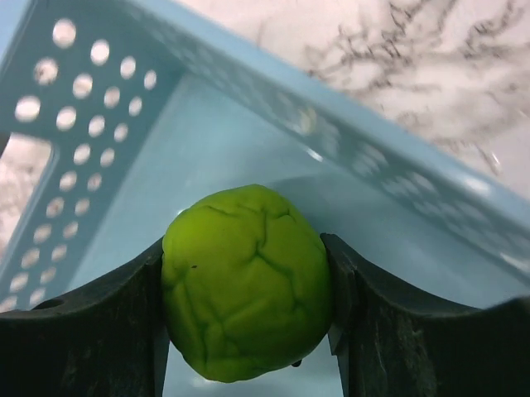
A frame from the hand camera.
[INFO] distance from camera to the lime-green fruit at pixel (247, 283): 9.6 centimeters
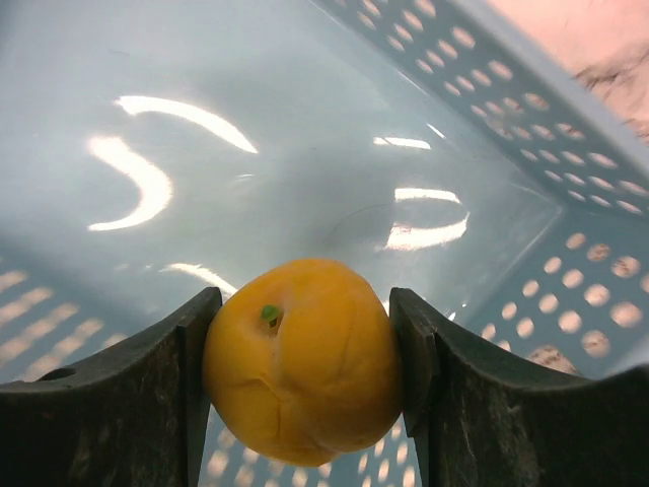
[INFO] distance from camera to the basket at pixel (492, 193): 19.7 centimeters
